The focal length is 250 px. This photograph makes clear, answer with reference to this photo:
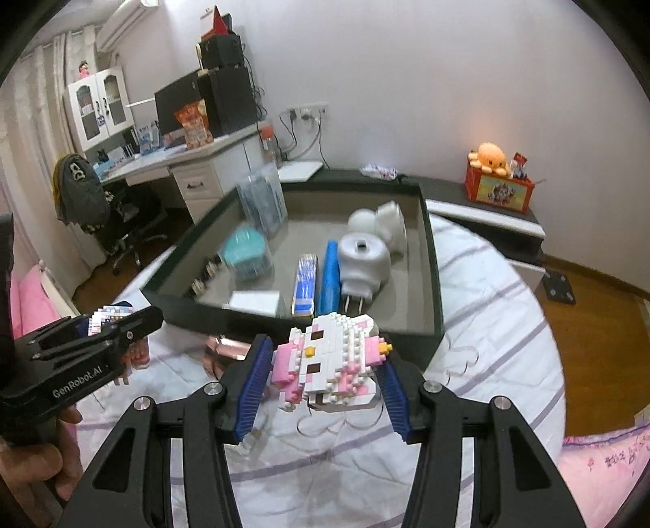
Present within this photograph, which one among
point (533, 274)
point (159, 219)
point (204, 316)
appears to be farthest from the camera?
point (159, 219)

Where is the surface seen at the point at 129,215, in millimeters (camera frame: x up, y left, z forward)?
(446, 1363, 1368)

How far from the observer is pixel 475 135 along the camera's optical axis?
91.1 centimetres

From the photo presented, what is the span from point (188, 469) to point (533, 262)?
1263 mm

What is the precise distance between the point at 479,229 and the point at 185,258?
3.467 feet

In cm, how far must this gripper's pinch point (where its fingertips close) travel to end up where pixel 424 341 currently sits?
7.0

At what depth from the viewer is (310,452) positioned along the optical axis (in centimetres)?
14.6

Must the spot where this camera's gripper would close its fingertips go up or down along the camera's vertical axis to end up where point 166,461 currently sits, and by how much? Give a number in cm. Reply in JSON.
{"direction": "down", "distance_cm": 2.0}

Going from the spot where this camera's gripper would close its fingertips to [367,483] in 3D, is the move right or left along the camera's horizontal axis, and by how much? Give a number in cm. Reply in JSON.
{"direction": "right", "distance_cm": 3.1}

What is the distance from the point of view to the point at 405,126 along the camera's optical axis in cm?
103.3

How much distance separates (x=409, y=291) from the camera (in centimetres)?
24.2

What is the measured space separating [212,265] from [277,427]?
0.676 ft

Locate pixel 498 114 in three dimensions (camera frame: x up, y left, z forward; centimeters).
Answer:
(78.8, -86.0, 77.7)

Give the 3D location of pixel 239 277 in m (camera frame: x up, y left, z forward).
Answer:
(0.001, 0.089, 0.268)

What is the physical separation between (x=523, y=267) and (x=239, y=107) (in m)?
1.578

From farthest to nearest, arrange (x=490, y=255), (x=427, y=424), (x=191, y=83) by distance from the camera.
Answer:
(x=191, y=83), (x=490, y=255), (x=427, y=424)

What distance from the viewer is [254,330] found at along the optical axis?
187mm

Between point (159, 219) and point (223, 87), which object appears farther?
point (159, 219)

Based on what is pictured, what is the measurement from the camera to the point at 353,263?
0.215 m

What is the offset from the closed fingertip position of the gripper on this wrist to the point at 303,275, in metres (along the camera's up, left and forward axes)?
(0.039, 0.018, 0.122)

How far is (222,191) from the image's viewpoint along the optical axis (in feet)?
3.443

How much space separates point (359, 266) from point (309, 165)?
1.256m

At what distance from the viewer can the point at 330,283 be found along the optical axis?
229mm

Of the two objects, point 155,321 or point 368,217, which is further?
point 368,217

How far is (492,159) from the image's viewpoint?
2.614 feet

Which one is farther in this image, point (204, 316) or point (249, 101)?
point (249, 101)

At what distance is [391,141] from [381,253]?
46.14 inches
